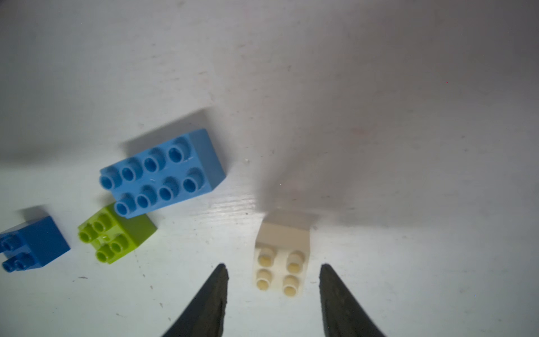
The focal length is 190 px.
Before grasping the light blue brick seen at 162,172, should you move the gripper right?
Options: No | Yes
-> No
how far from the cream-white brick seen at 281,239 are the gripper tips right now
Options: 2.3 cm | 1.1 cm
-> 2.3 cm
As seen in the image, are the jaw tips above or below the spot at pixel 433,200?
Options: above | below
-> below
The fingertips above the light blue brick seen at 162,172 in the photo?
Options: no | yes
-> no
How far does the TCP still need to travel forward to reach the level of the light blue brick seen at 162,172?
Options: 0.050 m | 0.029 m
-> 0.029 m
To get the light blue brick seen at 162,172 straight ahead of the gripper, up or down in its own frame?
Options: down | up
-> up
